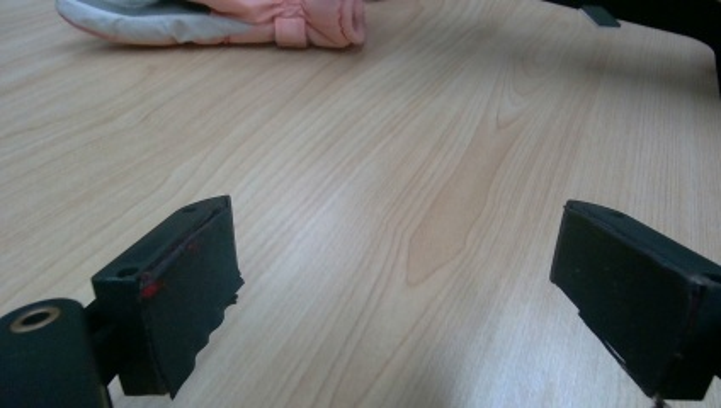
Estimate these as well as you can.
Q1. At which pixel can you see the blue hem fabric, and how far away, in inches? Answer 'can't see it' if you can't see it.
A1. can't see it

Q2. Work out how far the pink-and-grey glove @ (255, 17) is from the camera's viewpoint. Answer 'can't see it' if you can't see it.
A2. It's 9.9 in away.

